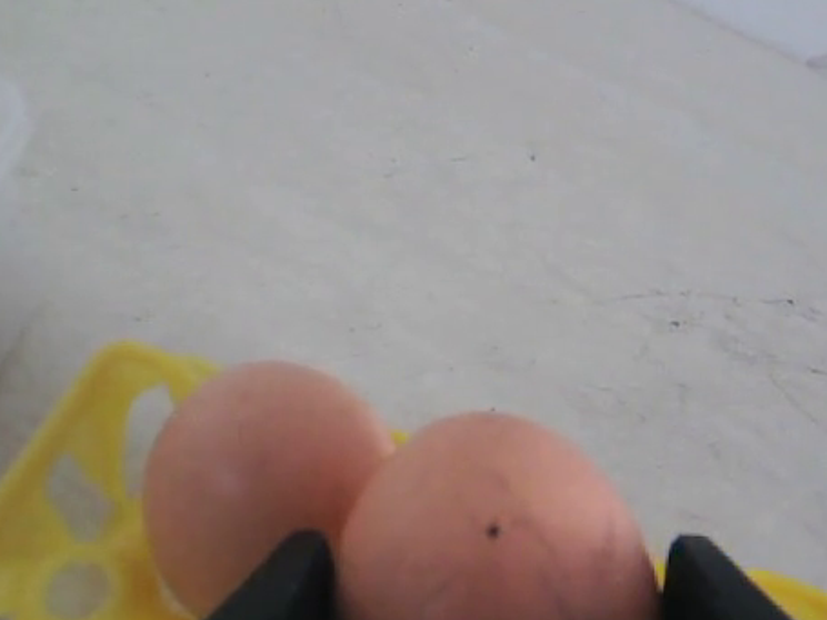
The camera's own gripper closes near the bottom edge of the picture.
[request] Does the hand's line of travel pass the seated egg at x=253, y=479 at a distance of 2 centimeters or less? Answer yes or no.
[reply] No
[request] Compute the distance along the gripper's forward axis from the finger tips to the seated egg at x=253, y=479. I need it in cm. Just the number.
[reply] 1.8
